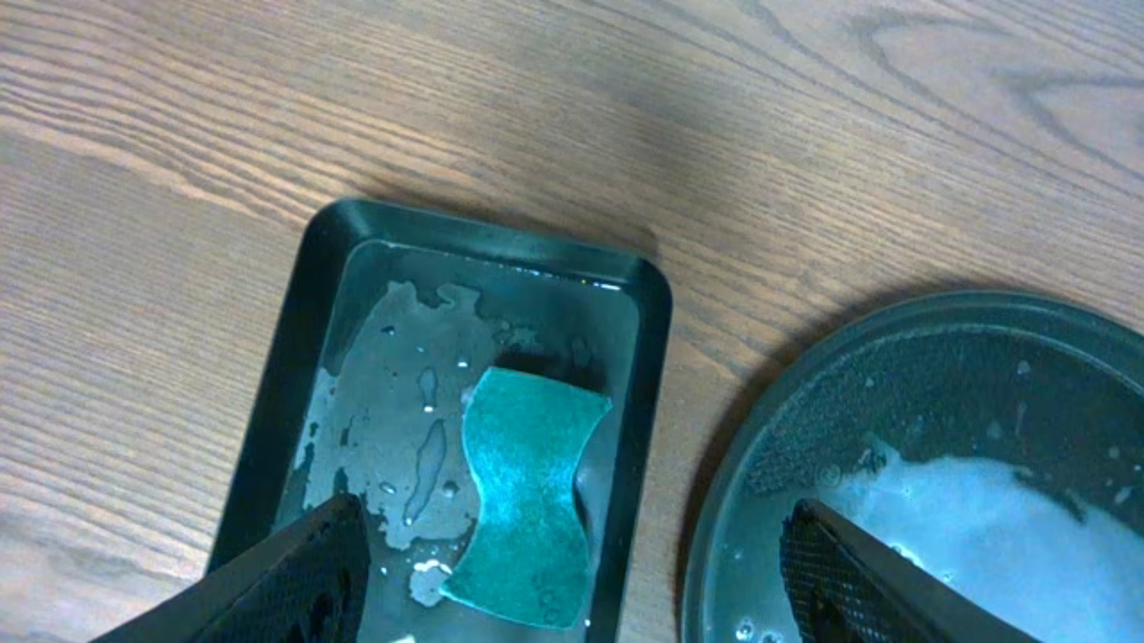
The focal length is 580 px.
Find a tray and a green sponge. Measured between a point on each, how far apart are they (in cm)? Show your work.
Tray: pixel (435, 297), depth: about 32.3 cm
Green sponge: pixel (519, 579), depth: about 27.2 cm
Offset across the image: about 14.4 cm
Depth offset = 32.3 - 27.2 = 5.1 cm
Straight-line distance = sqrt(offset across the image^2 + depth offset^2) = sqrt(14.4^2 + 5.1^2) = 15.3 cm
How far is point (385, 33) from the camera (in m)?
0.356
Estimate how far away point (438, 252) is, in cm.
32.7
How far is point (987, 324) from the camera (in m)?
0.337
